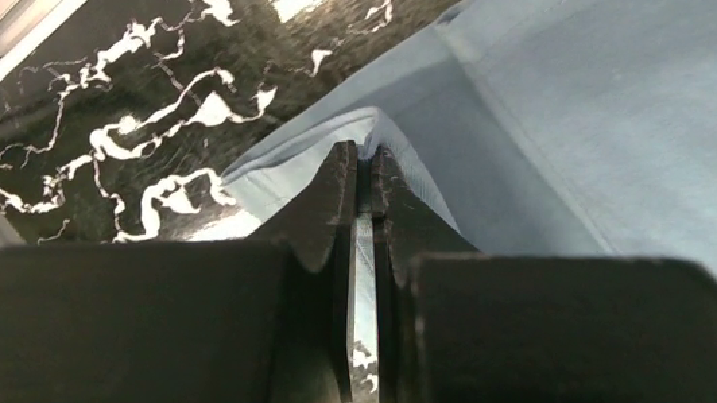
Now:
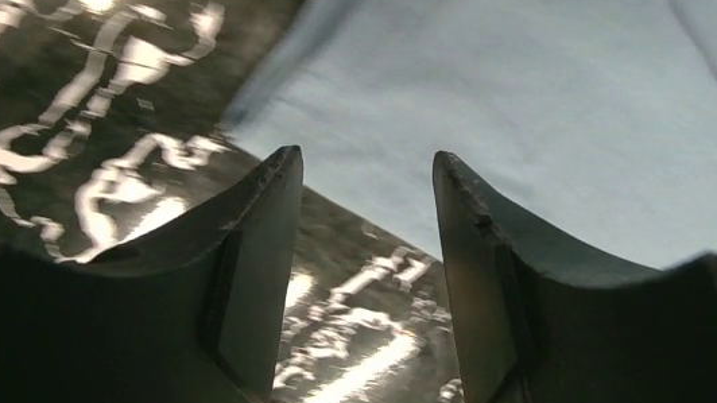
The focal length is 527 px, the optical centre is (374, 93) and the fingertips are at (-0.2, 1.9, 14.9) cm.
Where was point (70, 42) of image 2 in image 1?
[170, 80]
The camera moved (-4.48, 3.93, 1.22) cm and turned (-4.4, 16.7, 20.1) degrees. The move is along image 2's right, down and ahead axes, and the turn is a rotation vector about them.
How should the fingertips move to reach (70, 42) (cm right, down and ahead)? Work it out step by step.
Match in image 1: (170, 80)
Lens distortion: small
Without the rotation = (170, 80) rotated by (4.4, -16.7, -20.1) degrees = (-30, 148)
Disparity in y = 148 - 42 = 106 px
Pixels from centre = 148 - 93 = 55 px
Depth = (focal length × move down - pixels from centre × move ahead) / disparity = (527 × 3.93 - 55 × 1.22) / 106 = (2071.11 - 67.1) / 106 = 2004.01 / 106 = 18.9 cm
Right of the camera = (x - centre x) × depth / focal length = (70 - 374) × 18.9 / 527 = -10.9 cm
Down from the camera = (y - centre y) × depth / focal length = (42 - 93) × 18.9 / 527 = -1.8 cm
From the fingertips = (right, down, depth) - fingertips = (-10.9, -1.8, 18.9) - (-0.2, 1.9, 14.9) = (-10.7, -3.7, 4.0) cm
Is that point where the fingertips would close? no
